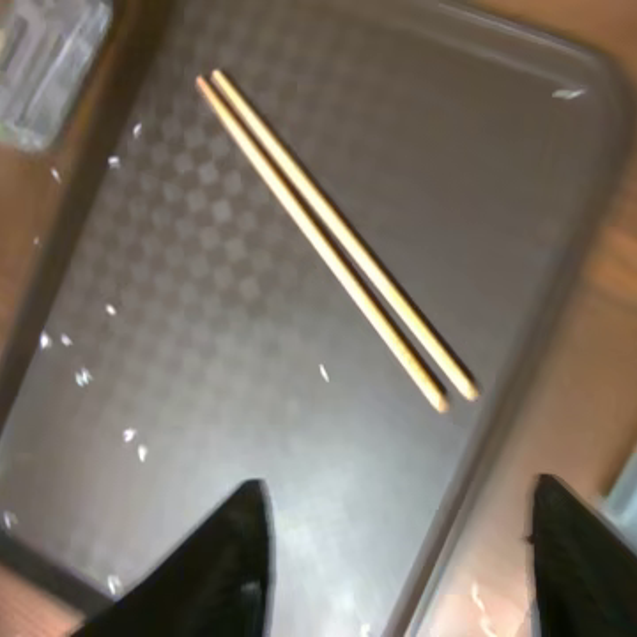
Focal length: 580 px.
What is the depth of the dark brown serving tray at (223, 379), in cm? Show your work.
True size ≈ 29.9 cm
Edge pixels: (65, 212), (513, 407)
Size in pixels = √((513 − 65)² + (407 − 212)²) = 489 px
Distance from the camera = focal length × true size / size in pixels = 580 × 29.9 / 489 = 35.5 cm
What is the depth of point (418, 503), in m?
0.316
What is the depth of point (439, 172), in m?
0.319
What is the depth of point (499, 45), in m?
0.314
